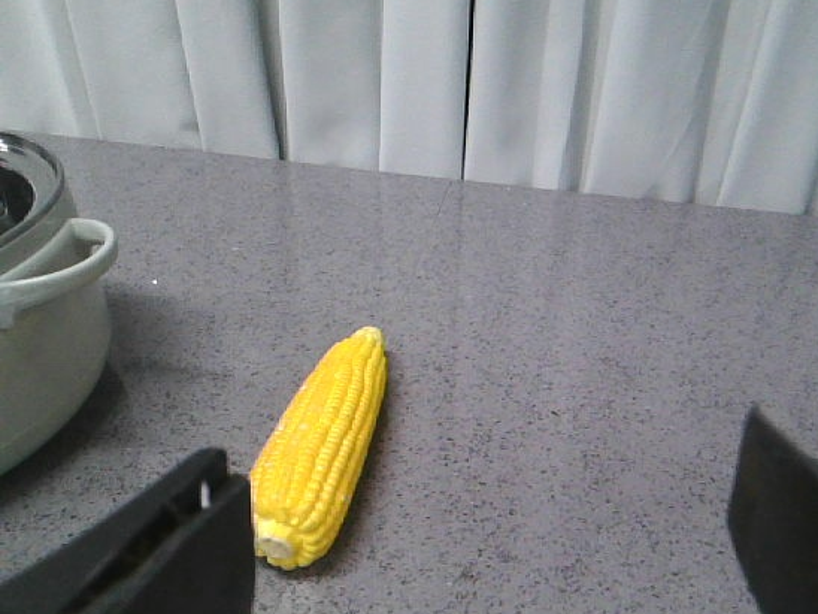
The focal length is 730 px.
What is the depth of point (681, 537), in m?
0.393
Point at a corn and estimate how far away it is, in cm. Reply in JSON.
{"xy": [303, 478], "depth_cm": 35.0}
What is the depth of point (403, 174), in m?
0.792
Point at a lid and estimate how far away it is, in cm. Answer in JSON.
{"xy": [32, 172], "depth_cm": 41.6}
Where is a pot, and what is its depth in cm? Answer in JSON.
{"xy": [54, 251], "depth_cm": 36.9}
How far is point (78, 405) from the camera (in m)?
0.418
